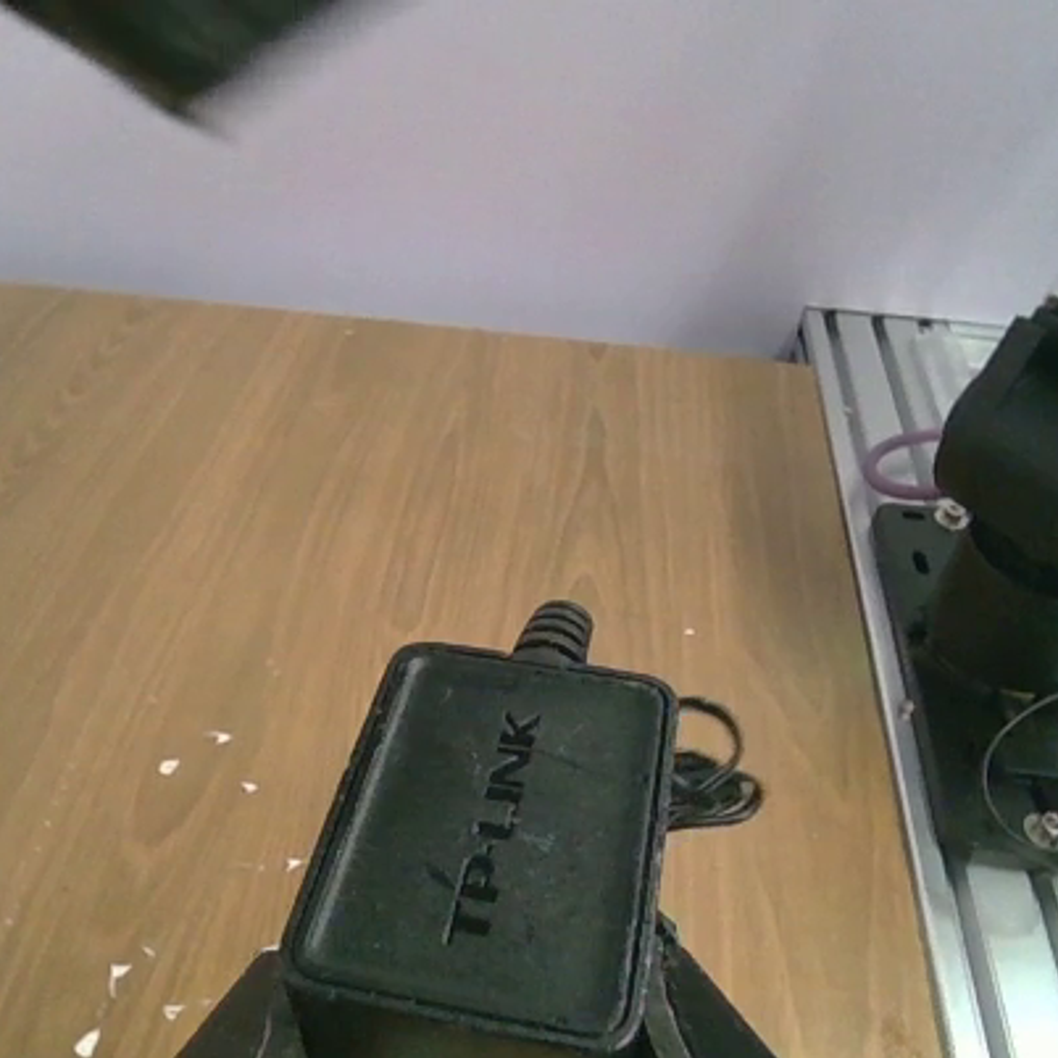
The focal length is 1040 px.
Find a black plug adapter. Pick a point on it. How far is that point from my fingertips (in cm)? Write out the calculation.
Where the fingertips would meet: pixel (475, 1013), depth ≈ 9.5 cm
Black plug adapter: pixel (475, 922), depth ≈ 7.4 cm
Ahead = object depth - fingertip depth = 7.4 - 9.5 = -2.1 cm
Right of the fingertips ≈ 0.0 cm
Down from the fingertips ≈ -1.4 cm
Total distance = √(ahead² + right² + down²) = √((-2.1)² + 0.0² + (-1.4)²) = 2.5 cm
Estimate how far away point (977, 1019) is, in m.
0.326
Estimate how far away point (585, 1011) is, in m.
0.069
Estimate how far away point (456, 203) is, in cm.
62.0
